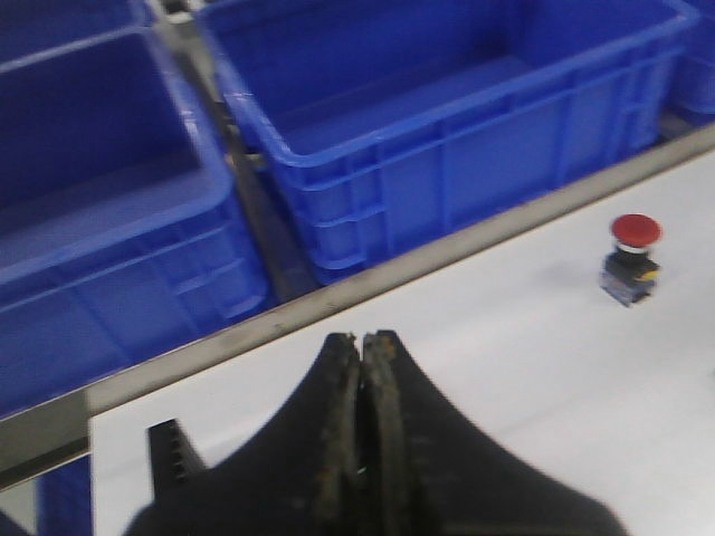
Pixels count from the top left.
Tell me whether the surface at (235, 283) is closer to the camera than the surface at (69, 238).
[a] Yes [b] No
a
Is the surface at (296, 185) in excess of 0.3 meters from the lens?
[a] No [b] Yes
b
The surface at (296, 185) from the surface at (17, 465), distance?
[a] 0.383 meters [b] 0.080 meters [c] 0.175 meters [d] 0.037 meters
a
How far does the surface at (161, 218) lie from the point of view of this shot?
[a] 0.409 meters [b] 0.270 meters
a
